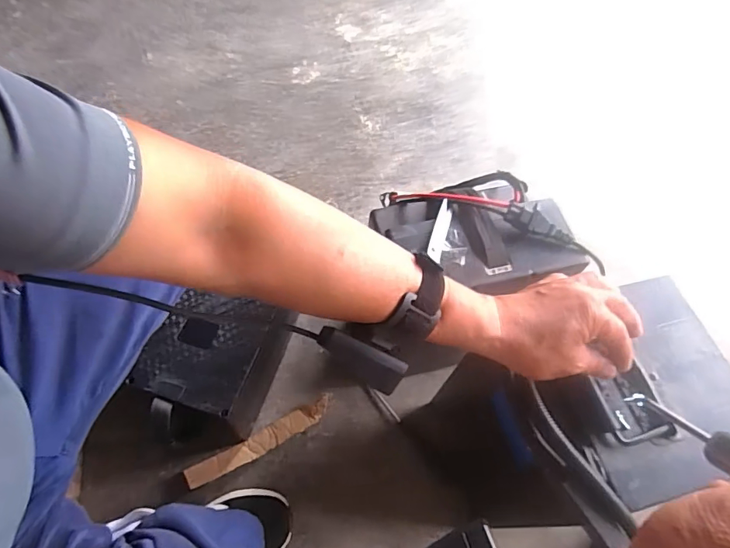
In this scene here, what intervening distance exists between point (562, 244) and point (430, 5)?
103.7 centimetres

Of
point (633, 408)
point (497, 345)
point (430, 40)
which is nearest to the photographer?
point (497, 345)

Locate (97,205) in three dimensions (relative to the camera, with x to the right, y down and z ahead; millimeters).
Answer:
(-124, -32, 210)

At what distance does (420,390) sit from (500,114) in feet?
2.287

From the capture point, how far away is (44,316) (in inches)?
17.32

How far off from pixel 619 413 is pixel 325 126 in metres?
0.851

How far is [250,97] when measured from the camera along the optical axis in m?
1.094

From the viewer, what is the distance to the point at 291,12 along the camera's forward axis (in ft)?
4.092

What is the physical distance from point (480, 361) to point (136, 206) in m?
0.643

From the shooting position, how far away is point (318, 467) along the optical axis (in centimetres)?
69.2

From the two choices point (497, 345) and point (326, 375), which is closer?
point (497, 345)

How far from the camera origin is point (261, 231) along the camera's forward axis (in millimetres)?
282

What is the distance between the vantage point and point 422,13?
4.189 ft

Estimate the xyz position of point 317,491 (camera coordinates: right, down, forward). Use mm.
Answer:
(-71, 322, 680)

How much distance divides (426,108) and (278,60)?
15.46 inches

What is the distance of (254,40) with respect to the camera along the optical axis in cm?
118.6

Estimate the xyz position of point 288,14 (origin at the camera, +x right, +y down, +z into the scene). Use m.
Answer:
(-0.208, -0.707, 1.249)

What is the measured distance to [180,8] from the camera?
1282 millimetres

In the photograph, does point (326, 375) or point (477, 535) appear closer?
point (477, 535)

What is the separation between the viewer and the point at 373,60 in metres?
1.179

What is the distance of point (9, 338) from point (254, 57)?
3.107 feet

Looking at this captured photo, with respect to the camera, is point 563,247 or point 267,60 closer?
point 563,247

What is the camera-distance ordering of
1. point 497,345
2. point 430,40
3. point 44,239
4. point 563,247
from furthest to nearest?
1. point 430,40
2. point 563,247
3. point 497,345
4. point 44,239
